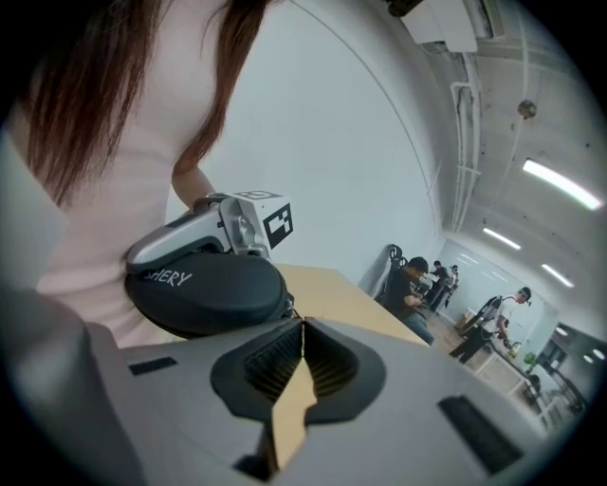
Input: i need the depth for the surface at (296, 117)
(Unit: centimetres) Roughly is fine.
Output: 53
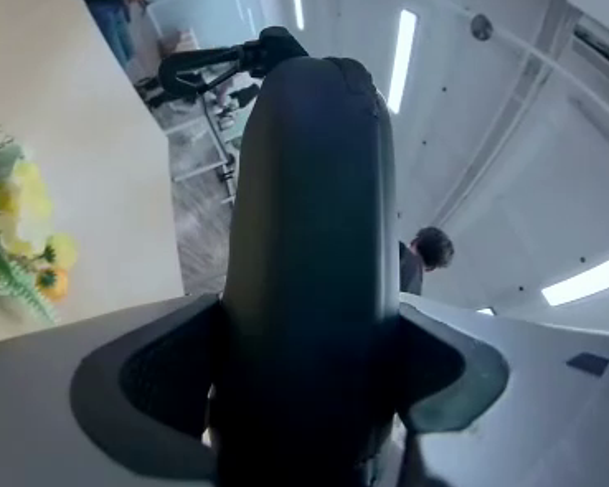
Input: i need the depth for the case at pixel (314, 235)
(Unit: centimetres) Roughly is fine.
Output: 9
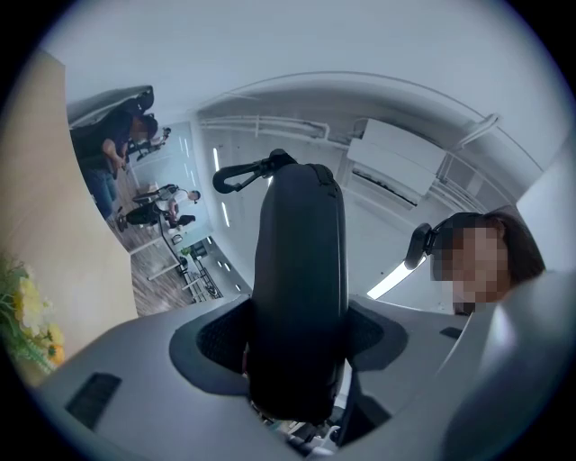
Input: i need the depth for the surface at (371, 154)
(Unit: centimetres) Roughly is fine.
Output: 127
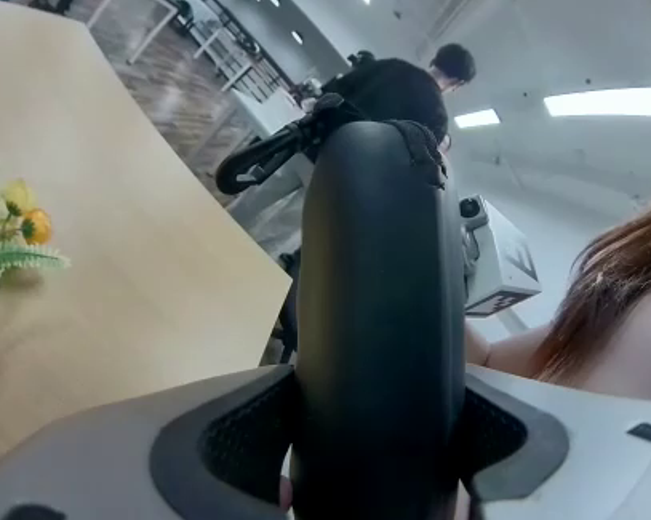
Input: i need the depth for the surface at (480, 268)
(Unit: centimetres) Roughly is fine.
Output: 16
